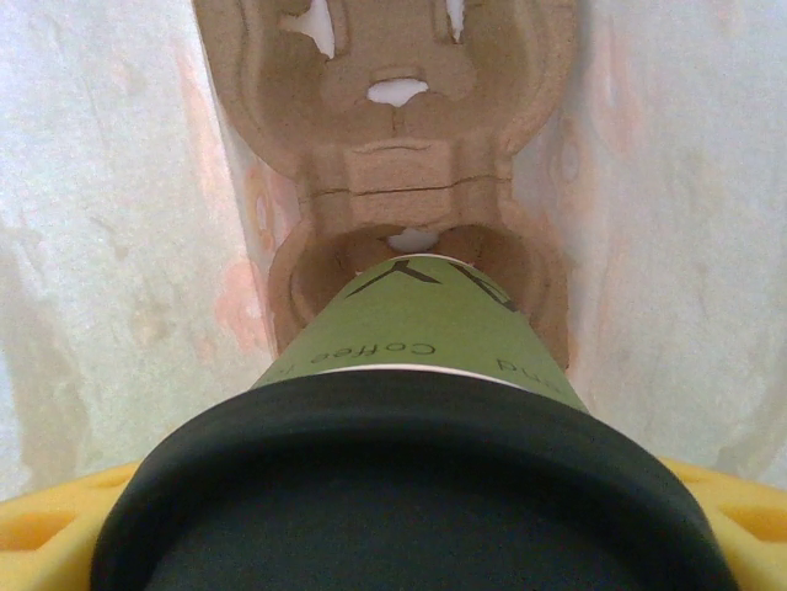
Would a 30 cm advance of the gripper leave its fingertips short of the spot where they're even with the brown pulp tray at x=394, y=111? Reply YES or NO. NO
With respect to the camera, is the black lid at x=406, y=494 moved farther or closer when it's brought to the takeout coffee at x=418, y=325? Farther
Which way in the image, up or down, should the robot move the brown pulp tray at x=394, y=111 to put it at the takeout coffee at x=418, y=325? Down
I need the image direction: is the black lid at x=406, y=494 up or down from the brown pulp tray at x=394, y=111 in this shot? Down
